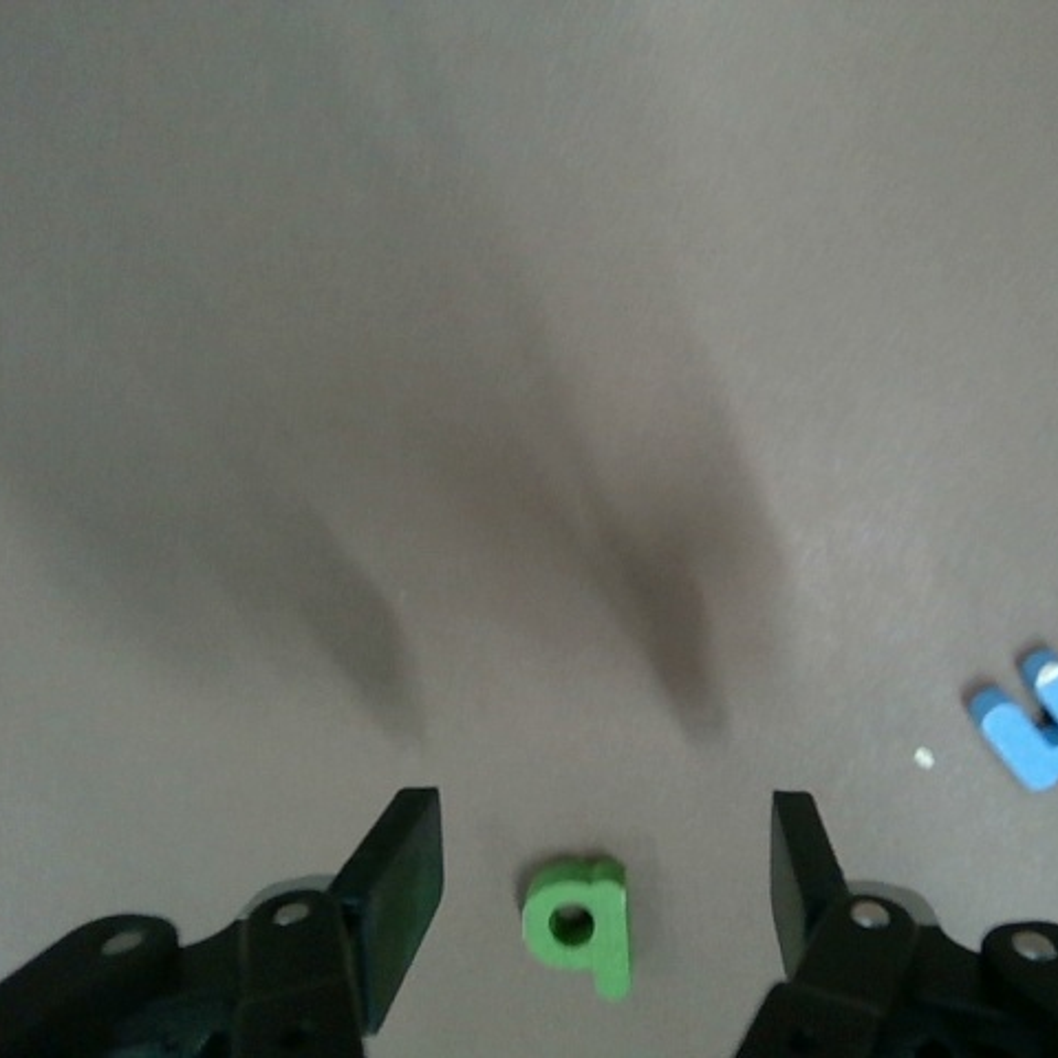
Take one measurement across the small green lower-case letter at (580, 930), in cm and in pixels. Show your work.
Real span ≈ 2.3 cm
Edges: (523, 930), (627, 930)
Span in pixels = 627 - 523 = 104 px
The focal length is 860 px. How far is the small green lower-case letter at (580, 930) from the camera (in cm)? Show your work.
Depth = focal length · real span / span in pixels = 860 · 2.3 / 104 = 19.0 cm
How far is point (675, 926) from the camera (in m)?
0.20
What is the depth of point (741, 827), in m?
0.20
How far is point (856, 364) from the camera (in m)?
0.17
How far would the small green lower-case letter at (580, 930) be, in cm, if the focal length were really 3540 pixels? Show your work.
Depth = focal length · real span / span in pixels = 3540 · 2.3 / 104 = 78.3 cm
